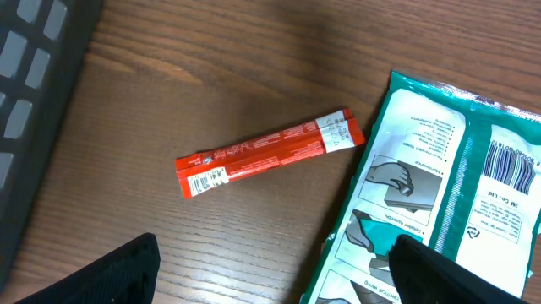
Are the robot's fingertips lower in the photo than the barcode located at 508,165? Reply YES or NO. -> YES
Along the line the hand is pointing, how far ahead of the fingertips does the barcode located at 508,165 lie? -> 108 mm
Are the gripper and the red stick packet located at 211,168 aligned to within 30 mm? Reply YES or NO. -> NO
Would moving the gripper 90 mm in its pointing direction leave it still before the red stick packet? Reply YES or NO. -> YES
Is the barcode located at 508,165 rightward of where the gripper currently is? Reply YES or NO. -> YES
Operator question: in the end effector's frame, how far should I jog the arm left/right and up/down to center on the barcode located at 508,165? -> right: 177 mm; down: 26 mm
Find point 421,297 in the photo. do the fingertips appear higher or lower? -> higher
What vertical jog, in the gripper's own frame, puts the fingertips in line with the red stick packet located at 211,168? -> down: 39 mm
